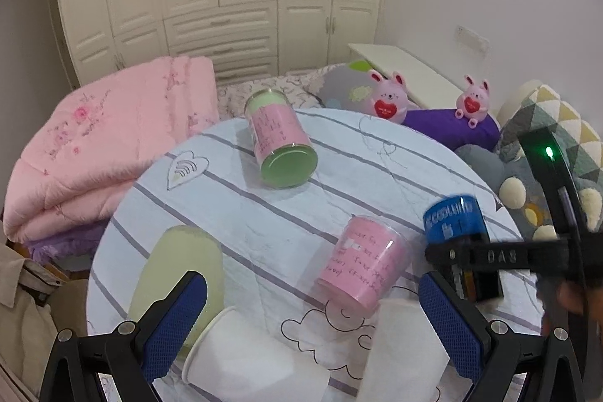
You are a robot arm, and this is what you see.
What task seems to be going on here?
Cups and containers on a table seem to be being handled with grippers.
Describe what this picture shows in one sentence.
A gripper reaches over a round table with a striped cloth, where several cups and containers are lying or standing in a bedroom.
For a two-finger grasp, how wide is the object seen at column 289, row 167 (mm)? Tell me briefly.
64 millimetres or so.
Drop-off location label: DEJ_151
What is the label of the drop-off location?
DEJ_151
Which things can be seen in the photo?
Cups, a blue and black can, a round table, pink bedding, plush toys, a patterned cushion, white cabinets, grippers
